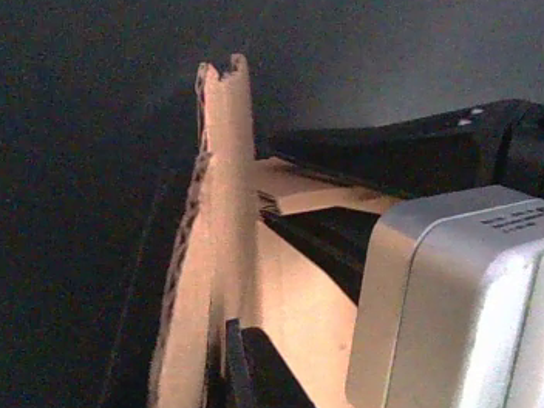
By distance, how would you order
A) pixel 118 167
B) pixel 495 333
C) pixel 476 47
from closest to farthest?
pixel 495 333 < pixel 118 167 < pixel 476 47

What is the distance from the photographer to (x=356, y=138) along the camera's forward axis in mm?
187

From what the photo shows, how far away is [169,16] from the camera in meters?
0.19

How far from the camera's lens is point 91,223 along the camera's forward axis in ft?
0.64

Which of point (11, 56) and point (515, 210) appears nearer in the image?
point (515, 210)

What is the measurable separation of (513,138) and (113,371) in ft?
0.48

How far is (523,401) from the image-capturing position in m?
0.11

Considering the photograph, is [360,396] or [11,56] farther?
[11,56]

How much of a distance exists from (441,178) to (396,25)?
0.11m

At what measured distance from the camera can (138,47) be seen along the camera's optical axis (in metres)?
0.19

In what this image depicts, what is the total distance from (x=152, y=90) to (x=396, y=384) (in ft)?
0.41

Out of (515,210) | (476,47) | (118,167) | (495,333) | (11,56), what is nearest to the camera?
(495,333)

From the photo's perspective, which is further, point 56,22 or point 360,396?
point 56,22

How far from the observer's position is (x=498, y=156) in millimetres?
156

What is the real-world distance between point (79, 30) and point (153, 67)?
28 mm

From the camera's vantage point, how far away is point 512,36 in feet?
1.00

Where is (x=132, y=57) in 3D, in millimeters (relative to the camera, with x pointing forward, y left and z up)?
(190, 45, 47)

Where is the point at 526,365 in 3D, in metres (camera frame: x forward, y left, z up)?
(0.109, -0.042, -0.027)

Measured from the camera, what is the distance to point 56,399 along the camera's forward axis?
0.20m

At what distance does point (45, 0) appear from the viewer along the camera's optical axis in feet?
0.56

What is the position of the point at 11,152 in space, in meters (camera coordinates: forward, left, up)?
(0.174, 0.078, 0.015)

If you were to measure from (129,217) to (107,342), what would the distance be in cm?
4.4

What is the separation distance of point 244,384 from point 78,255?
0.436 ft
